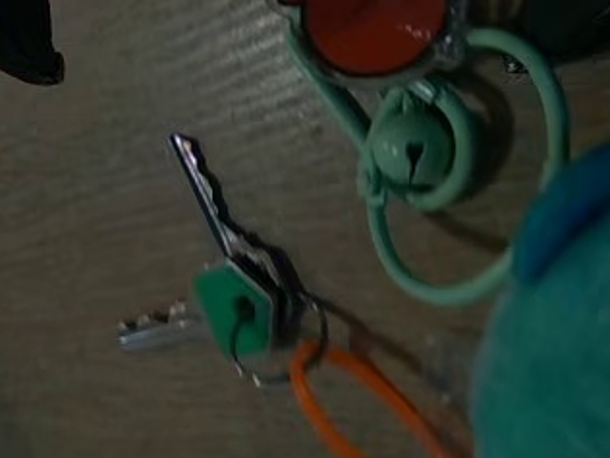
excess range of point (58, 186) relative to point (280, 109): 39 mm.
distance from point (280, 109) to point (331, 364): 52 mm.
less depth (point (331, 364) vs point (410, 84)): Point (410, 84).
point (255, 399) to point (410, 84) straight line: 79 mm.
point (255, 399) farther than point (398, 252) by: 29 mm.
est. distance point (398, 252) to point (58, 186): 89 mm.
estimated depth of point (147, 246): 177 mm.
